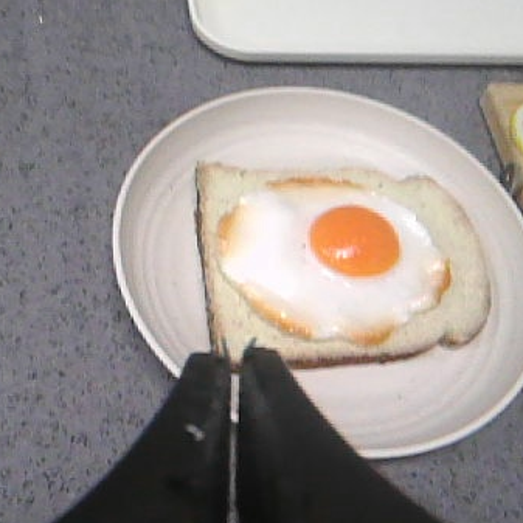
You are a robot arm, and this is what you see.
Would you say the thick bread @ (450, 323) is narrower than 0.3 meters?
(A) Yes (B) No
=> A
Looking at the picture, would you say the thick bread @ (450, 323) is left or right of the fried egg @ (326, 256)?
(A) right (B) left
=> A
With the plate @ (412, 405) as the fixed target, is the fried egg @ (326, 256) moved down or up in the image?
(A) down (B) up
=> A
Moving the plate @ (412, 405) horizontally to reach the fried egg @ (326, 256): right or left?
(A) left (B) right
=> A
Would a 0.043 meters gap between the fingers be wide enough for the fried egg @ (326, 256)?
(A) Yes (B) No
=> B
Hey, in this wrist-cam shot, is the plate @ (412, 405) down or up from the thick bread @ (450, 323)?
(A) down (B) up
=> A
